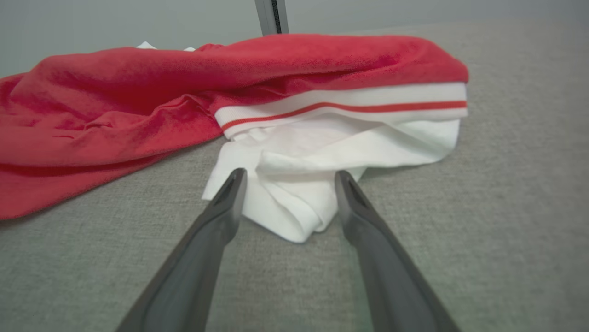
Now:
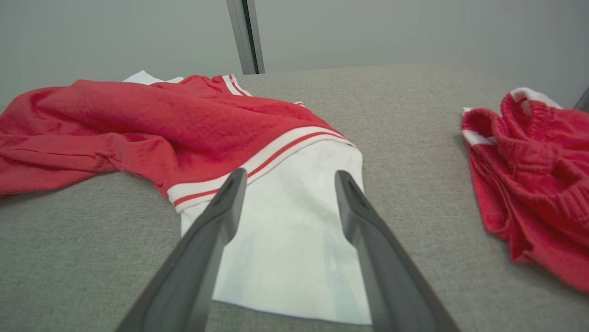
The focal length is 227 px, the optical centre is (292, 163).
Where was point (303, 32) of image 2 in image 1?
out of view
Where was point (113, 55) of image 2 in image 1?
[119, 28]
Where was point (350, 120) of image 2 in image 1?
hidden
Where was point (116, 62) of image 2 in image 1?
[123, 35]
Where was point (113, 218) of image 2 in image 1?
[96, 279]
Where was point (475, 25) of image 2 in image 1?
out of view
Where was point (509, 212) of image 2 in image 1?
out of view
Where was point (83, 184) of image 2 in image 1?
[61, 212]
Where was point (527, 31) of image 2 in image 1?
out of view
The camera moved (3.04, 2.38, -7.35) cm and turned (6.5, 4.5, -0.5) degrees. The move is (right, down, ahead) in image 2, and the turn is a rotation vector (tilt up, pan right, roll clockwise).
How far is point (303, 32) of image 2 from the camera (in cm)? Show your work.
In image 1: out of view, so can't triangulate
Depth by eye ≈ 58.5 cm
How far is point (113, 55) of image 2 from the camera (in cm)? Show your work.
In image 1: (119, 28)
Lens distortion: too large to triangulate
Depth by eye ≈ 62.3 cm
